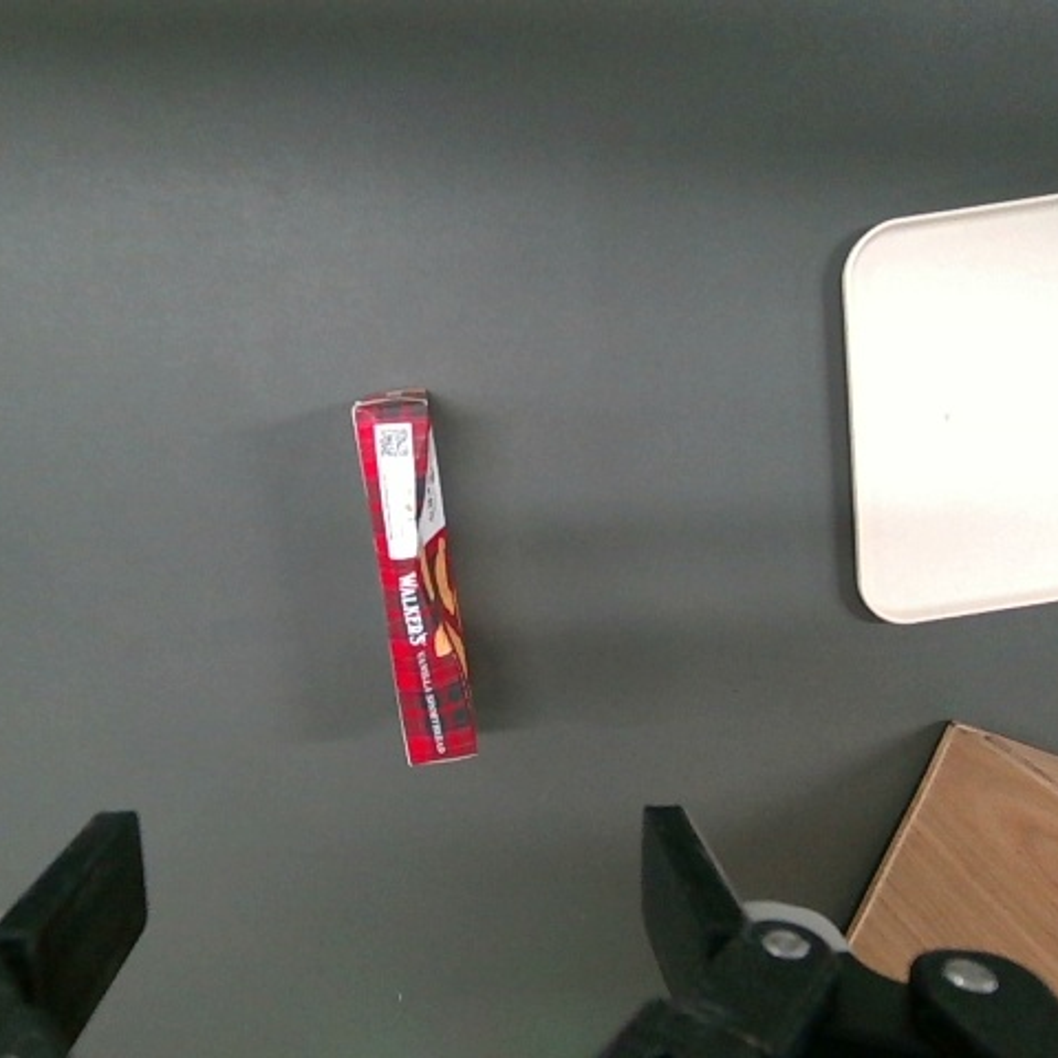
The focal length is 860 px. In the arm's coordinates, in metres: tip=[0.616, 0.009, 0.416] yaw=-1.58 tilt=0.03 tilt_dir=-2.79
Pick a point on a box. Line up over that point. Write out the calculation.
Box: pixel (424, 578)
Spot straight below the gripper: (416, 527)
Offset right in the image ~ 0.003 m
Offset up in the image ~ -0.029 m
Image right, in the arm's axes = (cos(yaw), sin(yaw)) = (cos(-1.58), sin(-1.58)) = (-0.009, -1.000)
Image up, in the arm's axes = (-sin(yaw), cos(yaw)) = (1.000, -0.009)
Move = offset right * image right + offset up * image up = 0.003 * (-0.009, -1.000) + (-0.029) * (1.000, -0.009) = (-0.029, -0.003) m
Target = tip + move = (0.616, 0.009) + (-0.029, -0.003) = (0.587, 0.006) m
Distance to move = sqrt((-0.029)**2 + (-0.003)**2) = 0.029 m
Already lined up (within 0.02 m)? 0.029 >= 0.02, so no
